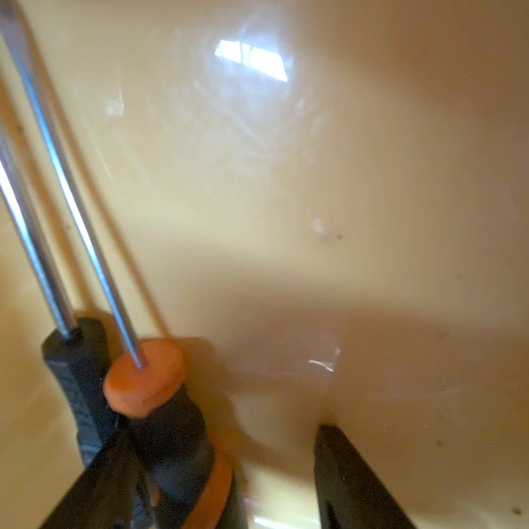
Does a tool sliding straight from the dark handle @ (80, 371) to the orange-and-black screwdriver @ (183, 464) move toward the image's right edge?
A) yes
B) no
A) yes

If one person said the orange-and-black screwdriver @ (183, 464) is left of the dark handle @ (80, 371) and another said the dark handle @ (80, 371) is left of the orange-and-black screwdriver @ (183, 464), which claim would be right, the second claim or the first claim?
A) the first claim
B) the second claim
B) the second claim

